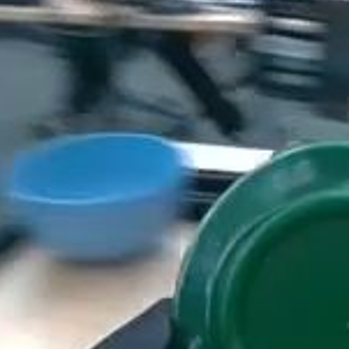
Q1. How far is point x=149, y=102 from me, looking through this camera, in mm?
A1. 2648 mm

Q2. How far is point x=248, y=209 from me, looking through this camera, in mm?
A2. 89 mm

Q3. How far is point x=151, y=253 from me, looking through this camera, in mm?
A3. 615 mm

Q4. How far is point x=135, y=255 from me, looking through this camera, in mm?
A4. 598 mm

Q5. How far is point x=271, y=310 from me, looking through this camera, in mm?
A5. 84 mm

Q6. How far is point x=42, y=1 from me, looking through this camera, in mm?
A6. 2043 mm

Q7. Checking: how far is point x=146, y=141 from my camera right now, in mm?
A7. 656 mm

